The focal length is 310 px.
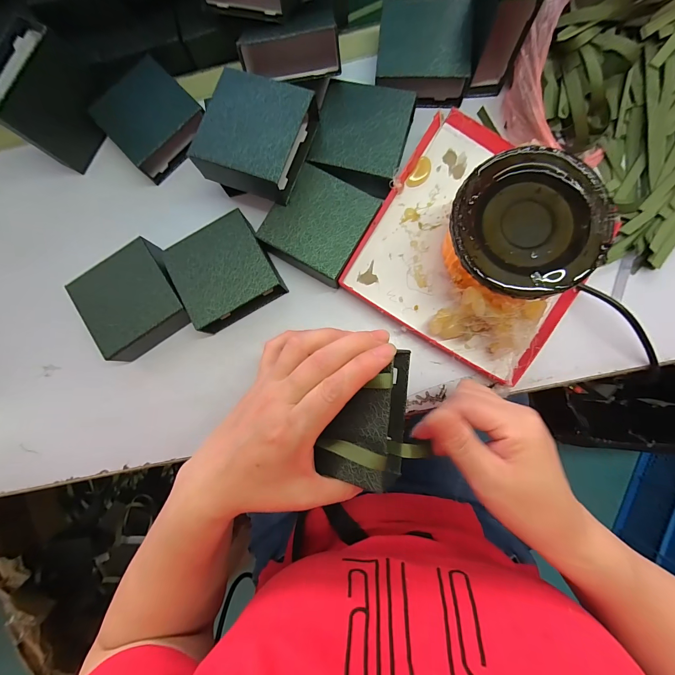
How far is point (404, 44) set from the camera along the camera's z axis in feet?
1.03

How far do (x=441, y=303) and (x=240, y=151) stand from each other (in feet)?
0.76

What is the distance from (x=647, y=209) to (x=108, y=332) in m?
0.53

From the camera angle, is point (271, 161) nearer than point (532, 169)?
No

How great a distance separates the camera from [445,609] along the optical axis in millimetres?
195

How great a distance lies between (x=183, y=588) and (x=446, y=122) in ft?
1.57

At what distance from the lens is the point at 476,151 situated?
0.31 meters

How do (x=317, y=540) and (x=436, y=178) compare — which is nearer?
(x=436, y=178)

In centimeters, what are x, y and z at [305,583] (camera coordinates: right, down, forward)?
(-2.2, 17.2, 21.8)

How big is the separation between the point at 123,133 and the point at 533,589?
54.1 cm

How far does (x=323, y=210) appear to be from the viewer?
0.30 m

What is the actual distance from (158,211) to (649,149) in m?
0.53

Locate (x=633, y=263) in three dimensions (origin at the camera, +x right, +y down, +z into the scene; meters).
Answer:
(0.288, -0.072, 0.304)

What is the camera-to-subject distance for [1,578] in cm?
61.8

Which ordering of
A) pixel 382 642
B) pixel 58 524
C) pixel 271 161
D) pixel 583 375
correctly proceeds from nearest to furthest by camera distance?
pixel 382 642
pixel 271 161
pixel 583 375
pixel 58 524

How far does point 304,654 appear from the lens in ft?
0.57

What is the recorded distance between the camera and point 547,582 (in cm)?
21.5

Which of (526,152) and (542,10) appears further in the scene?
(542,10)

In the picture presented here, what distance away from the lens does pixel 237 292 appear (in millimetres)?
301

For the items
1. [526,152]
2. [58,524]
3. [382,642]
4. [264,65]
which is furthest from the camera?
[58,524]

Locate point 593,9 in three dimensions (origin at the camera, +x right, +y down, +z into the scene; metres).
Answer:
(0.229, -0.293, 0.280)

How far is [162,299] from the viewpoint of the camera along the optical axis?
11.93 inches

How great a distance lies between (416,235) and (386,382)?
0.18 metres
